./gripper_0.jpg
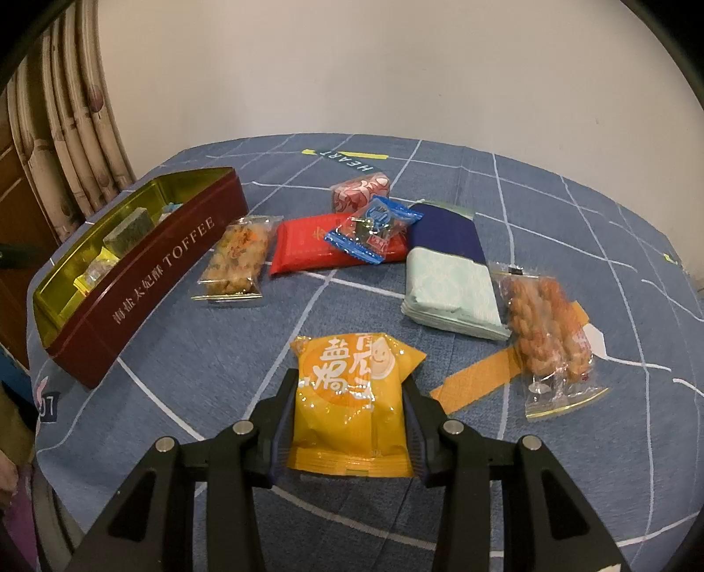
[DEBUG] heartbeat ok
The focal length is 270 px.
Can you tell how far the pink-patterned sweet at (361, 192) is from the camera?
The camera is 0.203 metres from the pink-patterned sweet at (361, 192).

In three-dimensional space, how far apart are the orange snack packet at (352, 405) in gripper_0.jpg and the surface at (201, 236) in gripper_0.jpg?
0.195 metres or so.

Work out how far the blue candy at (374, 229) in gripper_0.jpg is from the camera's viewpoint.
Somewhere near 0.165 metres.

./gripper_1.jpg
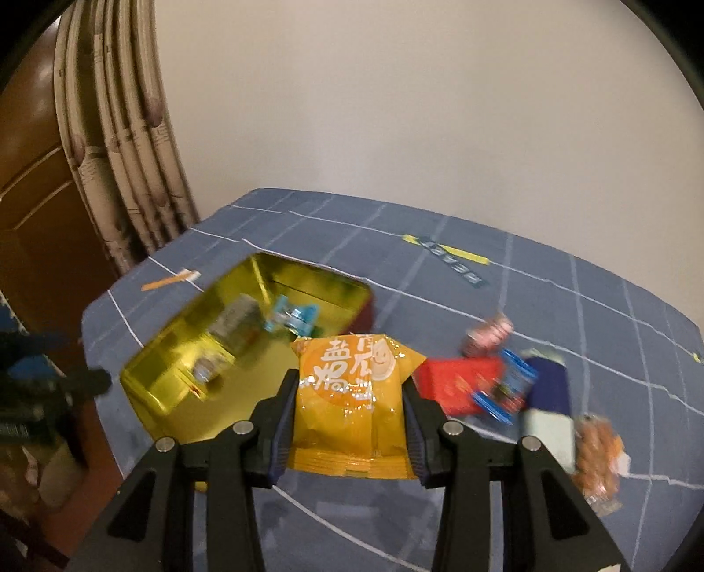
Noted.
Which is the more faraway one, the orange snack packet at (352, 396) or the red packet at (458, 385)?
The red packet is the more distant one.

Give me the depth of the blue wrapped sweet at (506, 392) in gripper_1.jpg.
0.184 metres from the camera.

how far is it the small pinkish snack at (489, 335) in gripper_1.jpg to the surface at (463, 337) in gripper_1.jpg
~0.040 metres

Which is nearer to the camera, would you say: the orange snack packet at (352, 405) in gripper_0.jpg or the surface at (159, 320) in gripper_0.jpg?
Closer: the orange snack packet at (352, 405) in gripper_0.jpg

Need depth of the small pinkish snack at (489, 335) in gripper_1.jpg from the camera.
About 0.227 metres.

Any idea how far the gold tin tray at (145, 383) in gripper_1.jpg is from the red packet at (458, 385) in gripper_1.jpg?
Roughly 0.322 metres.

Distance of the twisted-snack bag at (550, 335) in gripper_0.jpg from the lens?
Looks like 0.114 metres.

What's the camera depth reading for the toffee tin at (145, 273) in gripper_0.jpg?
The depth is 0.160 metres.

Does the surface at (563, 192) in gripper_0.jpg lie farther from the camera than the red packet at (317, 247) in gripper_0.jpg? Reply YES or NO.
YES.

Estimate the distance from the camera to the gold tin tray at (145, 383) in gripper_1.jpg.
0.231 metres from the camera.

